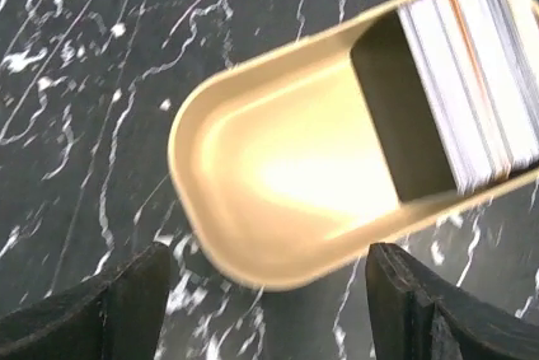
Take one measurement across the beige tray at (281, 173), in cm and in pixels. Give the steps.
Real size ≈ 10.5 cm
Opposite edges: (301, 40), (391, 238)
Size in pixels = sqrt((391 - 301)^2 + (238 - 40)^2) = 217 px
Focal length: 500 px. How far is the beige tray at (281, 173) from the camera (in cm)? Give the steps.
Depth = focal length * real size / size in pixels = 500 * 10.5 / 217 = 24.2 cm
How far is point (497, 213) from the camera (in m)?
0.272
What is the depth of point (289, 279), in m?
0.233
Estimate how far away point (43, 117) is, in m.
0.266
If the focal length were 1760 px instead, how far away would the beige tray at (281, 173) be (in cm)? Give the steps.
Depth = focal length * real size / size in pixels = 1760 * 10.5 / 217 = 85.2 cm
